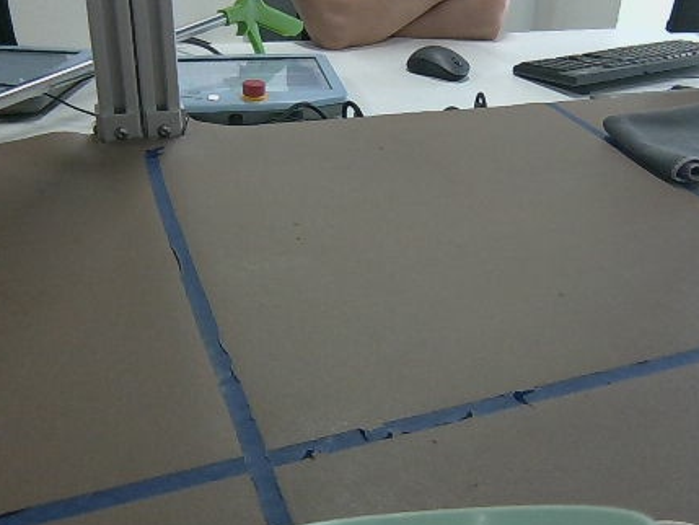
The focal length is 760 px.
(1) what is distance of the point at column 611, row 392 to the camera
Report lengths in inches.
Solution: 14.5 in.
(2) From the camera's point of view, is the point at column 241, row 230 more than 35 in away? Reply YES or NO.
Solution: NO
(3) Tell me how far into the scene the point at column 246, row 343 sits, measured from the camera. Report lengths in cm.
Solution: Depth: 39.4 cm.
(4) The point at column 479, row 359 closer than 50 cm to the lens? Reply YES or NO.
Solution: YES
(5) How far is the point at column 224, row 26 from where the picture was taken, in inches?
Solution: 45.9 in, roughly.
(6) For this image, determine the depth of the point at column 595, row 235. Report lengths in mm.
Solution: I'd say 511 mm.
